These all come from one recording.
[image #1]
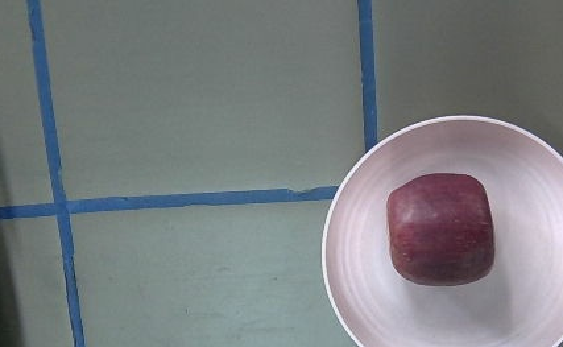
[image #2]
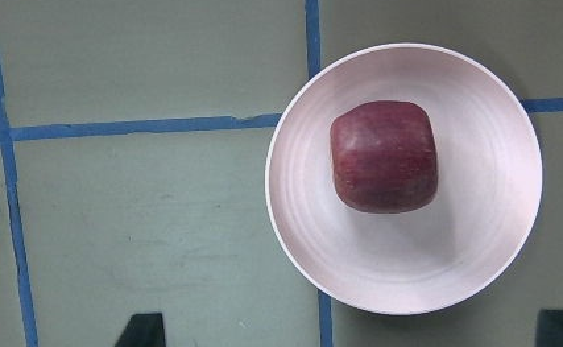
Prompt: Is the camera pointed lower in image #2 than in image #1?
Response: yes

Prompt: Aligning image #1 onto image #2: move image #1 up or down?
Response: up

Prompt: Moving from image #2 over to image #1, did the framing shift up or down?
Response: up

